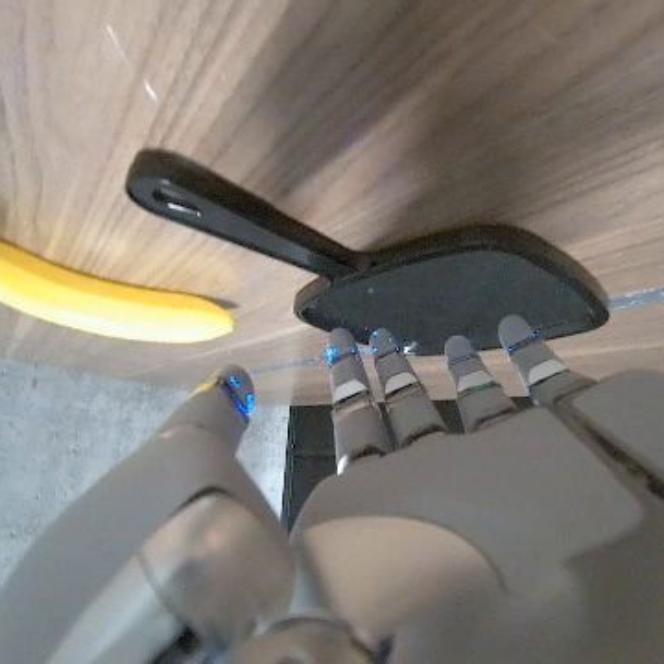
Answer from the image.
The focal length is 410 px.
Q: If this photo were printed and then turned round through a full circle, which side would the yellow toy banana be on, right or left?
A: left
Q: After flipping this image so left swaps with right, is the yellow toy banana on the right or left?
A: right
